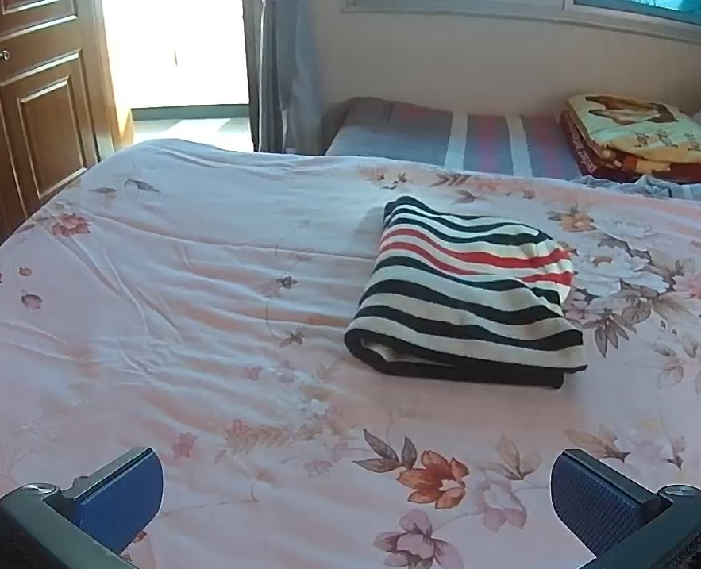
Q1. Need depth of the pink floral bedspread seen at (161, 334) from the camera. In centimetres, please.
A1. Around 58.5 centimetres.

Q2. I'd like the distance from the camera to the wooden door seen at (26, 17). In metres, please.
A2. Around 1.908 metres.

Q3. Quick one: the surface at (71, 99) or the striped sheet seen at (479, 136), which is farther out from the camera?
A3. The surface at (71, 99).

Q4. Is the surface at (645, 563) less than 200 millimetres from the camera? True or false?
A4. True.

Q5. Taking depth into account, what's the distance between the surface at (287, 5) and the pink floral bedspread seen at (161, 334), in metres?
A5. Around 1.805 metres.

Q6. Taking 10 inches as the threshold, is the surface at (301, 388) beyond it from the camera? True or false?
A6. True.

